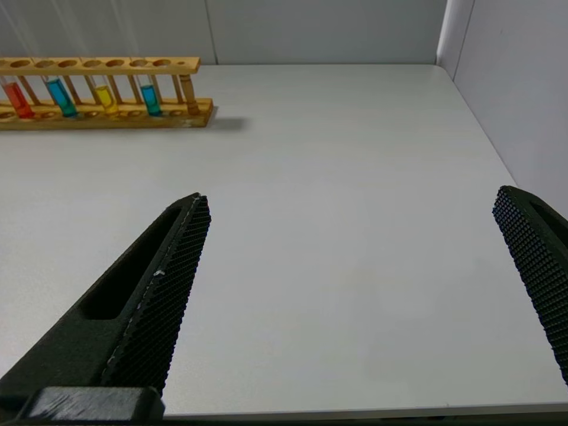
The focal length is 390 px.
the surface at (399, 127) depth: 584 mm
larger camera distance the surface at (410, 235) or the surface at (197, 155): The surface at (197, 155)
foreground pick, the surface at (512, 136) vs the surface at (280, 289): The surface at (280, 289)
